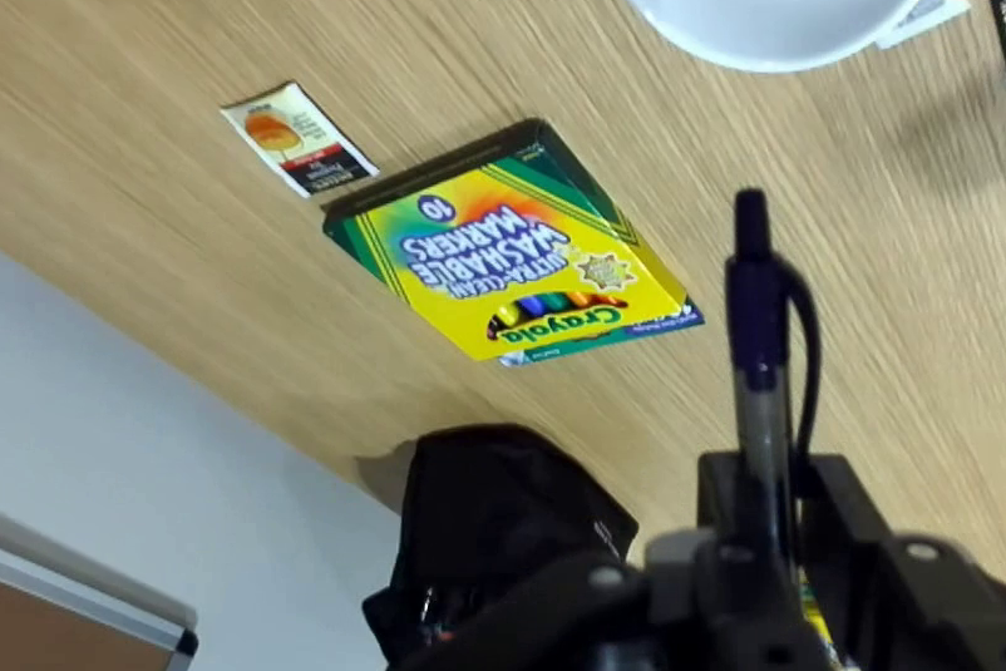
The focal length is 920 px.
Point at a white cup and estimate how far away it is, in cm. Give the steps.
Position in the image: (762, 15)
Opposite edges: (644, 16), (903, 16)
Size in pixels = 903 − 644 = 259 px
Actual size ≈ 7.6 cm
Depth = focal length × actual size ÷ size in pixels = 920 × 7.6 ÷ 259 = 27.0 cm
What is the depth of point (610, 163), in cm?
45.8
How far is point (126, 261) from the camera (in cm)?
60.8
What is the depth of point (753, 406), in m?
0.150
